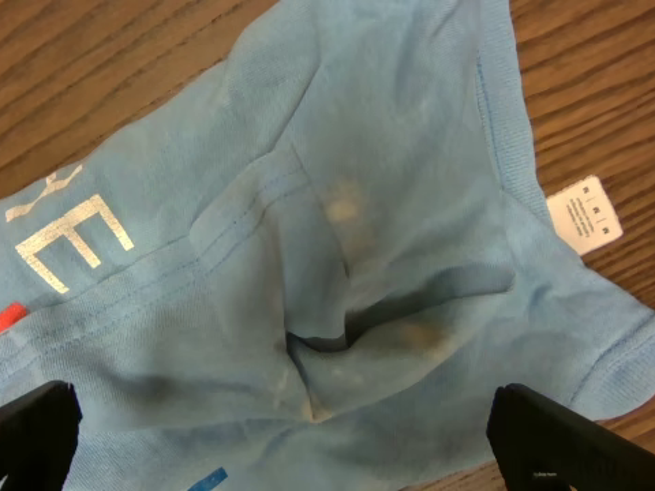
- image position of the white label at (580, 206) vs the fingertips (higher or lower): higher
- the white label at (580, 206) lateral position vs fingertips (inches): right 4.5
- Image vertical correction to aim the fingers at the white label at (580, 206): up
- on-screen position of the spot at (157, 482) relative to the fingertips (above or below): below
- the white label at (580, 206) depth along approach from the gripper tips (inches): 3.5
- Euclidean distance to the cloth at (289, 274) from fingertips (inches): 2.6
